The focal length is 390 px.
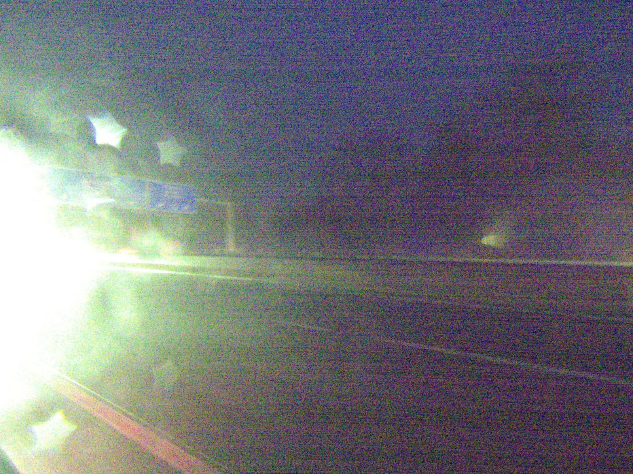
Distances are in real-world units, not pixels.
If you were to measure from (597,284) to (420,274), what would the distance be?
12.0ft

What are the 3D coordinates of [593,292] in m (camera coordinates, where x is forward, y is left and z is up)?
(8.46, -5.59, -1.09)

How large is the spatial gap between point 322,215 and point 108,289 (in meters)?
64.5

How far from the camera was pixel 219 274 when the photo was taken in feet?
50.5

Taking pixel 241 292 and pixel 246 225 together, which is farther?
pixel 246 225

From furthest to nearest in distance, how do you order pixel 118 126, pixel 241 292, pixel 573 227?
pixel 573 227, pixel 241 292, pixel 118 126

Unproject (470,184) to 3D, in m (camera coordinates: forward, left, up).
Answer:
(60.02, -22.60, 7.49)

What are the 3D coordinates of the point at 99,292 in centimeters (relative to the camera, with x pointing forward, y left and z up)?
(1117, 638, -159)

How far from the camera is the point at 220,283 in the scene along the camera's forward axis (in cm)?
1312

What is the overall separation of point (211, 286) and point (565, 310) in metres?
9.21

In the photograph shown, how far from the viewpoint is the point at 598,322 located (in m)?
7.10

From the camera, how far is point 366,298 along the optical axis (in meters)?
10.5

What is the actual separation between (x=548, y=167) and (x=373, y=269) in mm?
40773

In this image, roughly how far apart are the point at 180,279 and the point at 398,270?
834 centimetres

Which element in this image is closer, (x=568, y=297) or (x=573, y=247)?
(x=568, y=297)

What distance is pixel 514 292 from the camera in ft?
30.4

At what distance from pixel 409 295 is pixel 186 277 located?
9.38 metres

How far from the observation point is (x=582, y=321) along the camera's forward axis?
23.4ft

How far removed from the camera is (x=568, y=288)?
28.5ft

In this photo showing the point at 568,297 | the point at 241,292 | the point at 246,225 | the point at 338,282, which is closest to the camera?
the point at 568,297

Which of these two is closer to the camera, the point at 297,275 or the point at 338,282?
the point at 338,282

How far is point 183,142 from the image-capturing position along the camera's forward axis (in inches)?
76.7

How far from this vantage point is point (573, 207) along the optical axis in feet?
142
